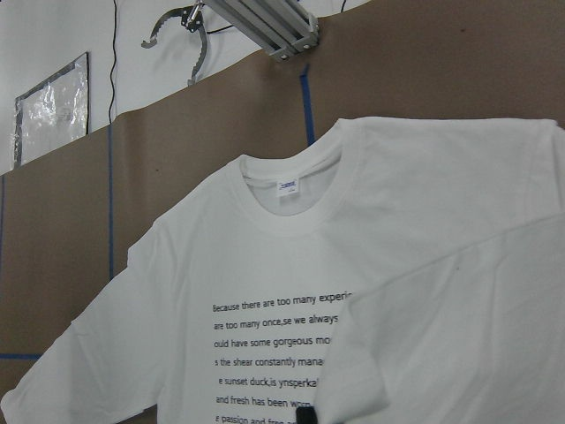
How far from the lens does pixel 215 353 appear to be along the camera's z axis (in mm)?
533

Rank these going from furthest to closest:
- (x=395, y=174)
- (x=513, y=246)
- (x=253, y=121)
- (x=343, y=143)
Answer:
1. (x=253, y=121)
2. (x=343, y=143)
3. (x=395, y=174)
4. (x=513, y=246)

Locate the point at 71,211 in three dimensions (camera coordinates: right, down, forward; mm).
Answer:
(-397, 2, 762)

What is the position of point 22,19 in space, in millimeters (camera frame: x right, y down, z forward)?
(-777, -568, 1207)

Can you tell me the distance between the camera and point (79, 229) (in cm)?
74.1

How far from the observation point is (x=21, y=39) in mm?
1194

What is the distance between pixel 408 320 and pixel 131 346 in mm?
436

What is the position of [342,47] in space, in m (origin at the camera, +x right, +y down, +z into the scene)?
(0.070, -0.195, 0.487)

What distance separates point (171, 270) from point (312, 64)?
34.7 centimetres

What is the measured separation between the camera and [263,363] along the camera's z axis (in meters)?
0.49

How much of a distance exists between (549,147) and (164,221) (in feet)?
1.62

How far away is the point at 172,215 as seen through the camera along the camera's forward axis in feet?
2.00

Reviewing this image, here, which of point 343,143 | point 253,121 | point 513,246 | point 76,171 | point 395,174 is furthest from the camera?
point 76,171

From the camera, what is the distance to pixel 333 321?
44.6cm

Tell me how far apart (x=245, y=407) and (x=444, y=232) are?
0.31 metres

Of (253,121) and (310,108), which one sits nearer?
(310,108)

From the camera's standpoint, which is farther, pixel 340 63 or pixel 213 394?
pixel 213 394

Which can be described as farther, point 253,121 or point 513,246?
point 253,121

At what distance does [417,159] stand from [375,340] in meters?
0.19

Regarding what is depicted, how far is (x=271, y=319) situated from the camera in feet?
1.61

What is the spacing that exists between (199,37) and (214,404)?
2.089 feet

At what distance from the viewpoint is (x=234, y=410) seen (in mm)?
506

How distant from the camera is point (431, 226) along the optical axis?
0.41 m
